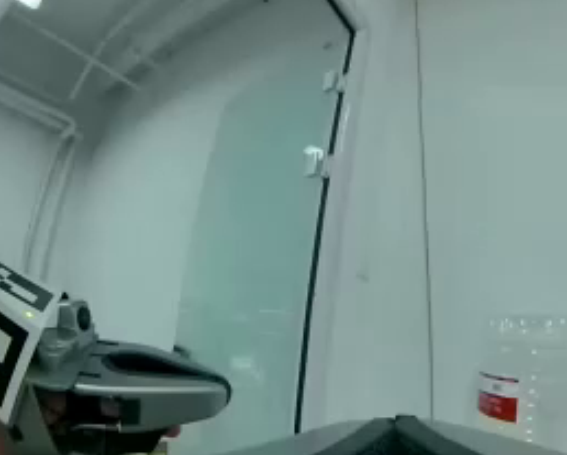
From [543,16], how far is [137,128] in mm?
3224

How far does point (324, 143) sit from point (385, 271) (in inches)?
19.35

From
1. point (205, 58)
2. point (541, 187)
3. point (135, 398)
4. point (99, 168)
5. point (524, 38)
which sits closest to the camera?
point (135, 398)

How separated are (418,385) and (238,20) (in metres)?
2.843

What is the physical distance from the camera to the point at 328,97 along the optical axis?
1161mm

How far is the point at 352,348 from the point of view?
1.051 metres

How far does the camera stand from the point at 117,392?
196 millimetres

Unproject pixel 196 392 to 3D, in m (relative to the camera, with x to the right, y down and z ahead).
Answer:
(-0.062, 0.107, 0.215)

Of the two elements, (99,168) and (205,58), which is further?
(99,168)

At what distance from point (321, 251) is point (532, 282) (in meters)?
0.656

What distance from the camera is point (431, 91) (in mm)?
1206

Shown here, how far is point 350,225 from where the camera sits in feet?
3.531

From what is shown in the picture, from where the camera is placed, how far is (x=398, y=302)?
1.063 meters

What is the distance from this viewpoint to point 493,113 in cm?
101.3

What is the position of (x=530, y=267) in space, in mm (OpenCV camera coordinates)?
(732, 113, 805)

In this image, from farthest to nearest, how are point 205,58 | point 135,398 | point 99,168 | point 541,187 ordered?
point 99,168
point 205,58
point 541,187
point 135,398

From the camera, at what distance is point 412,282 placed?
3.439ft

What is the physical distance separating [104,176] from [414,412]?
349.3cm

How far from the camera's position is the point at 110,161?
3377mm

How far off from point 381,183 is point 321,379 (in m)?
0.739

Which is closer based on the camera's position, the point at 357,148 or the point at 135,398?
the point at 135,398

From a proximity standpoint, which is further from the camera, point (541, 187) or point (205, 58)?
point (205, 58)

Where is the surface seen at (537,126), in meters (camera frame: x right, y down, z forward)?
(0.837, -0.375, 0.895)
